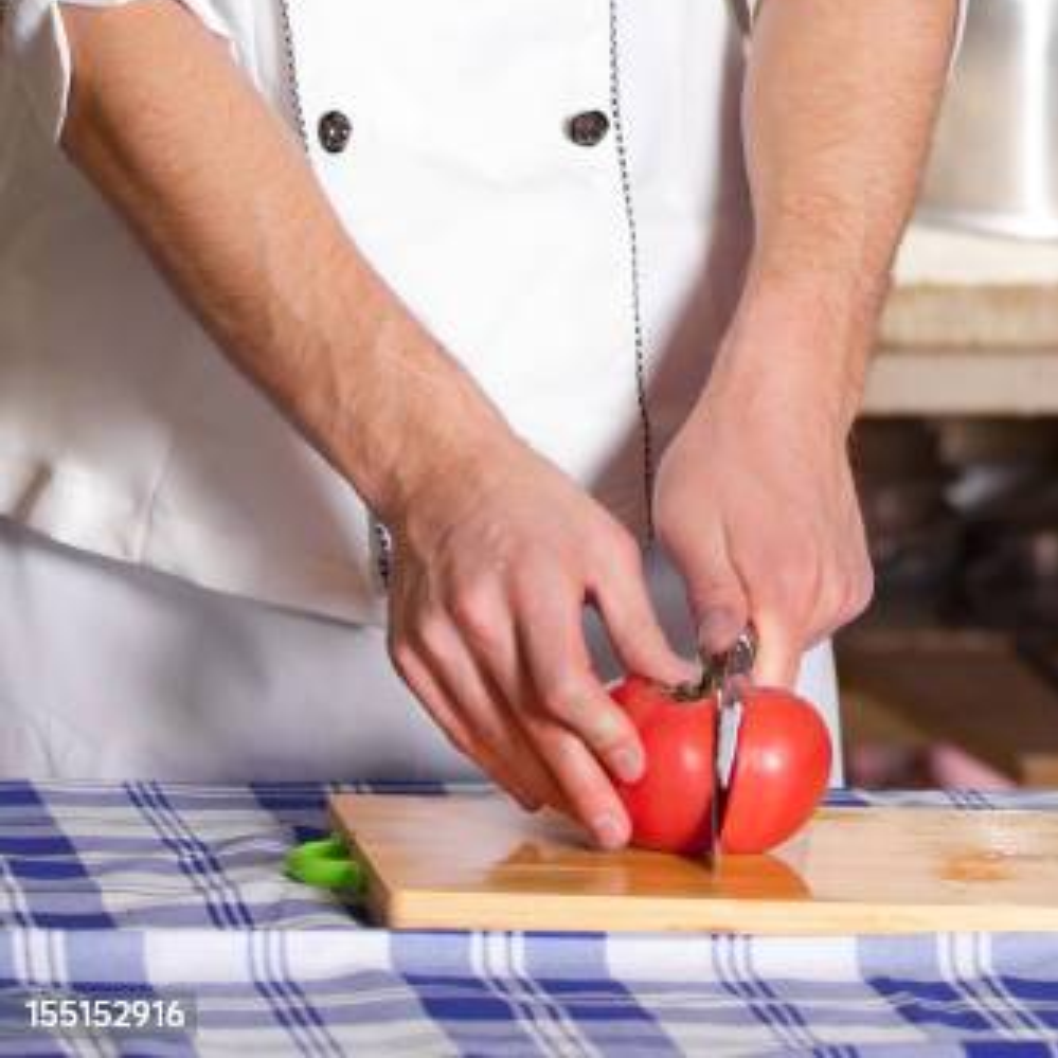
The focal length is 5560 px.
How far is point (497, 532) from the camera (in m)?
2.195
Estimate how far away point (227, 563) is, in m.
2.522
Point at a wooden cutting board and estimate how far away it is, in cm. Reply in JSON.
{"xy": [757, 891], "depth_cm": 217.1}
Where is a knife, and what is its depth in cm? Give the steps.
Pixel: (725, 729)
Edge pixels: (713, 868), (738, 637)
Size in the image = sqrt((738 - 713)^2 + (868 - 637)^2) = 232 px
Actual size: about 9.3 cm
Distance from the camera = focal length * actual size / size in the image = 5560 * 9.3 / 232 = 222.9 cm
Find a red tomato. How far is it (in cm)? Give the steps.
Pixel: (691, 770)
Edge pixels: (617, 783), (827, 770)
Size in the image = sqrt((827 - 617)^2 + (783 - 770)^2) = 210 px
Actual size: about 8.3 cm
Distance from the camera = focal length * actual size / size in the image = 5560 * 8.3 / 210 = 219.8 cm
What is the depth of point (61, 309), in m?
2.538
